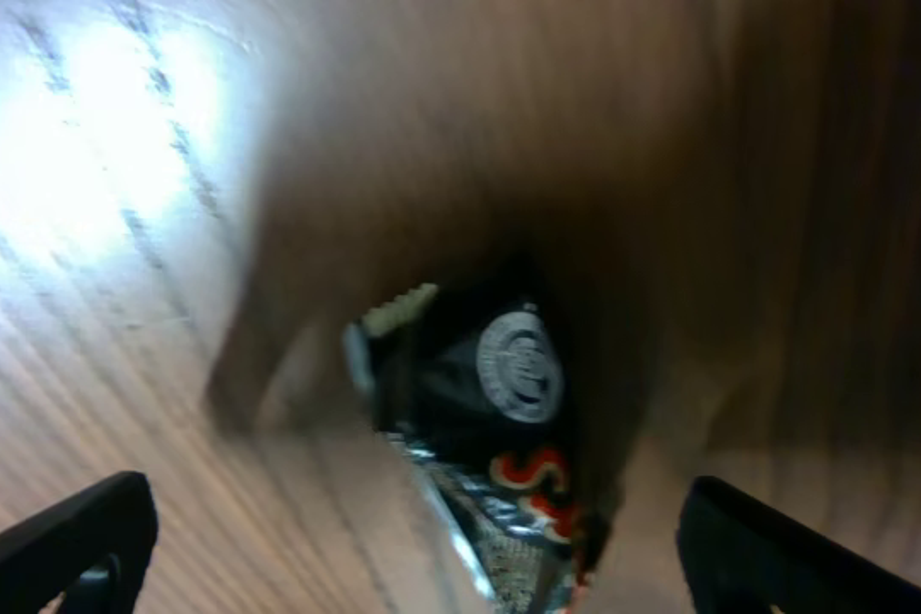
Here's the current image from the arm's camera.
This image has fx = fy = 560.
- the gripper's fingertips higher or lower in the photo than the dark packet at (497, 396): Lower
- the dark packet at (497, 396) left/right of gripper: Right
